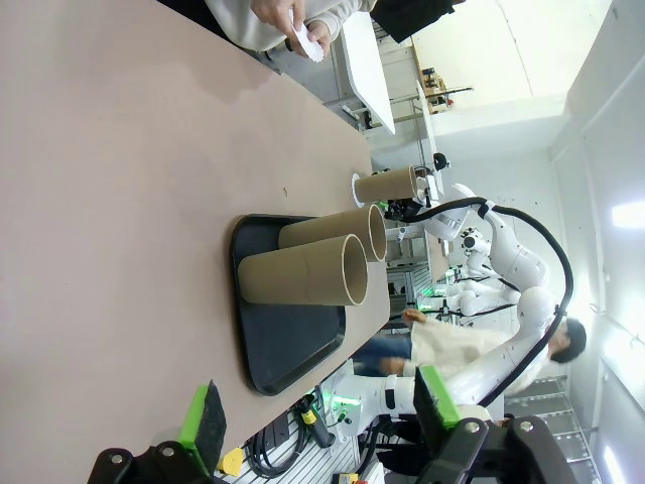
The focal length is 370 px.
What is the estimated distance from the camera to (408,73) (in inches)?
158.81

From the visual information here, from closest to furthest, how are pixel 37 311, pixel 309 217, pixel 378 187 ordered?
pixel 37 311 → pixel 309 217 → pixel 378 187

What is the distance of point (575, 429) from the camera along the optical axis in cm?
363.2

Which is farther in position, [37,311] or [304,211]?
[304,211]

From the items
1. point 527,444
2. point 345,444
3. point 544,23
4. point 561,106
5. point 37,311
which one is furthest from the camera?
point 544,23

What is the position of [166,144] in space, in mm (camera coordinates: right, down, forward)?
(-181, -117, 385)

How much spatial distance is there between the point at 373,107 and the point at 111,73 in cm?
121.7

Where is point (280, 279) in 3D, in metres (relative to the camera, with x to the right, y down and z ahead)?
(-0.052, 0.041, 0.440)

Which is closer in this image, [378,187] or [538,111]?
[378,187]

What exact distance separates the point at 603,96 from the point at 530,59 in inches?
62.17

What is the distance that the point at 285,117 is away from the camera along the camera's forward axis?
0.656 m

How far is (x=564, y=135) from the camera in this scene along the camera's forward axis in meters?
4.088

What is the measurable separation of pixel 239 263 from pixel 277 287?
0.244ft

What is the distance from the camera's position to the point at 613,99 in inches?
98.88

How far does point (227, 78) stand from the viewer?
49.9 centimetres

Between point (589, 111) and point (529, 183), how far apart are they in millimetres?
1884

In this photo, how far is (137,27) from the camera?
0.339m

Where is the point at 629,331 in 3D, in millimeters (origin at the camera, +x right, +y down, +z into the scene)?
(3070, 857, 2671)

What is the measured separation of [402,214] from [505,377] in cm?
53.9

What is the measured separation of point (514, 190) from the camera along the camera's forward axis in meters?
5.040

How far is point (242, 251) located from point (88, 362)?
0.269 m

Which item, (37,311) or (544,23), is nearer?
(37,311)

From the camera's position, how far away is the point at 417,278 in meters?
2.663
